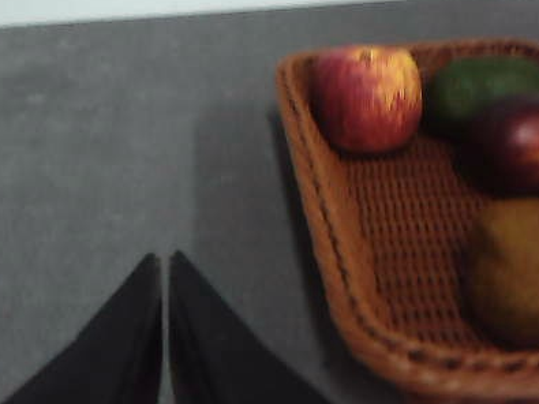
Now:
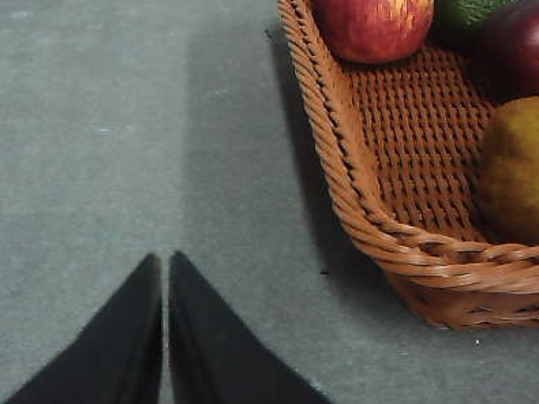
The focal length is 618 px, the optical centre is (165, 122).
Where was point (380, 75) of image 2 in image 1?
[375, 164]
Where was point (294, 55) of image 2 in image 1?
[292, 154]
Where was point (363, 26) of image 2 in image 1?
[357, 122]
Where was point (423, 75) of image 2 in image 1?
[416, 164]
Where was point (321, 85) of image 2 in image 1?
[317, 185]
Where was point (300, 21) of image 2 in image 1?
[298, 117]
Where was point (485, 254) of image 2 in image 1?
[466, 362]
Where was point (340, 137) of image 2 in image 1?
[335, 241]
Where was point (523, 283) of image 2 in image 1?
[502, 389]
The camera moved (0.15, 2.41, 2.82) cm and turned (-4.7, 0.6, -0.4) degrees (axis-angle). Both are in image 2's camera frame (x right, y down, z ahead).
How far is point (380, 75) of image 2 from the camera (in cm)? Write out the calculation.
Match in image 1: (375, 164)
Lens distortion: small
Without the rotation = (375, 164) rotated by (4.7, -0.6, 0.4) degrees = (367, 115)
Parallax in y = 115 − 75 = 40 px
Pixels from centre = 115 − 122 = -7 px
Depth = (focal length × move down − pixels from centre × move ahead) / parallax = (618 × 2.41 − (-7) × 2.82) / 40 = (1489.38 − (-19.74)) / 40 = 1509.12 / 40 = 37.7 cm
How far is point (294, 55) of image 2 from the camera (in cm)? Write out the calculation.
Match in image 1: (292, 154)
Lens distortion: small
Without the rotation = (292, 154) rotated by (4.7, -0.6, 0.4) degrees = (285, 104)
Parallax in y = 104 − 55 = 49 px
Pixels from centre = 104 − 122 = -18 px
Depth = (focal length × move down − pixels from centre × move ahead) / parallax = (618 × 2.41 − (-18) × 2.82) / 49 = (1489.38 − (-50.76)) / 49 = 1540.14 / 49 = 31.4 cm
